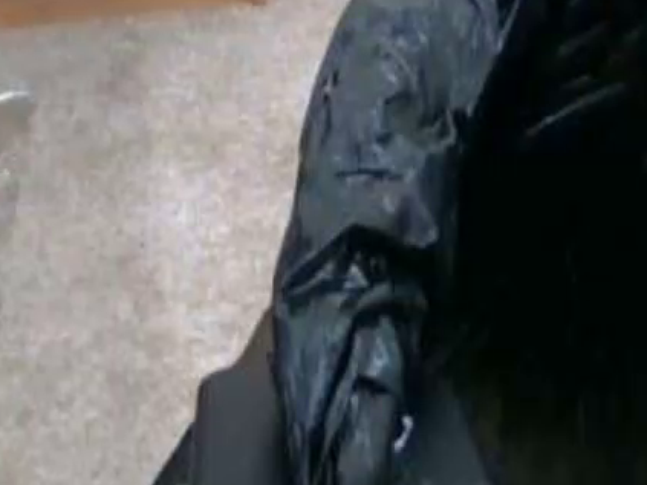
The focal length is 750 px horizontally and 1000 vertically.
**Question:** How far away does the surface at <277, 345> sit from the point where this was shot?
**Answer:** 11.1 centimetres from the camera.

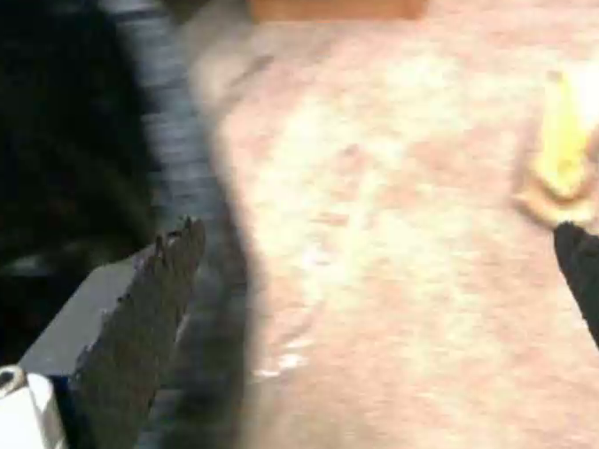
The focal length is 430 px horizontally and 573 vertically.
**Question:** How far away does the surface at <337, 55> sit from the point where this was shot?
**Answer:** 86.2 centimetres from the camera.

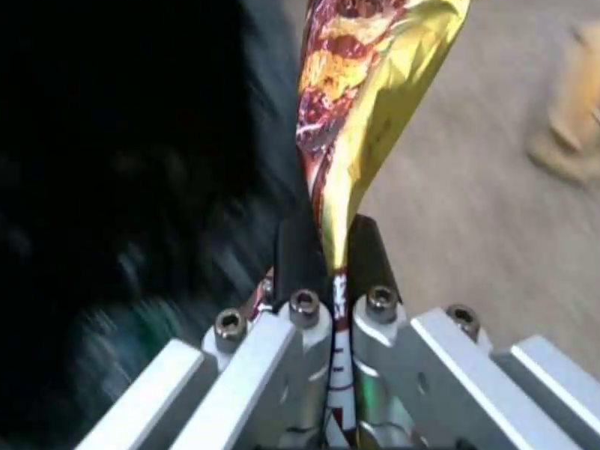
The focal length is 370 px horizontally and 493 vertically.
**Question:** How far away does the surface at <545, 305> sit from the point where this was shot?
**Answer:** 37.9 centimetres from the camera.

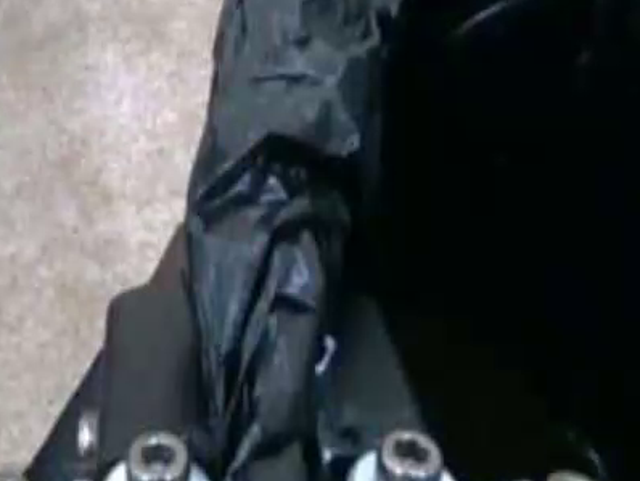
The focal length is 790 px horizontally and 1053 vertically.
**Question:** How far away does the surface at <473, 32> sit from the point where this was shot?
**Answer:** 17.9 centimetres from the camera.

